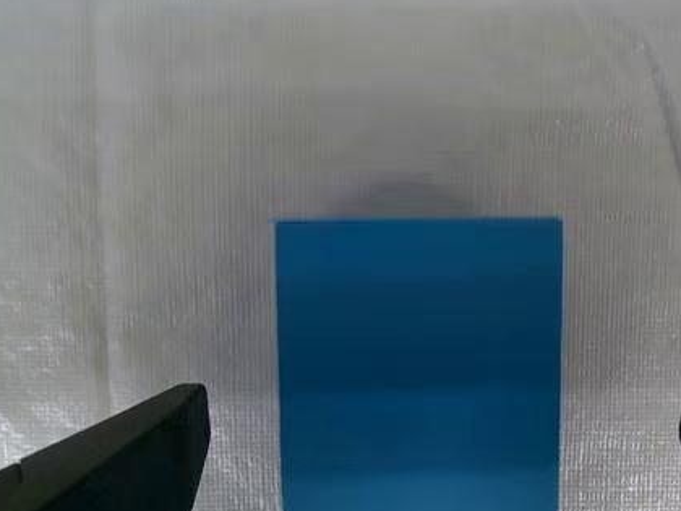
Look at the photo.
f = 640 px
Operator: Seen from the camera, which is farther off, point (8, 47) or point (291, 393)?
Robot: Point (8, 47).
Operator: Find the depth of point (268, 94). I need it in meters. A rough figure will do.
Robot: Roughly 0.12 m.
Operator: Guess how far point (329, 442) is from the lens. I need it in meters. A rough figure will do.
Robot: Roughly 0.09 m.
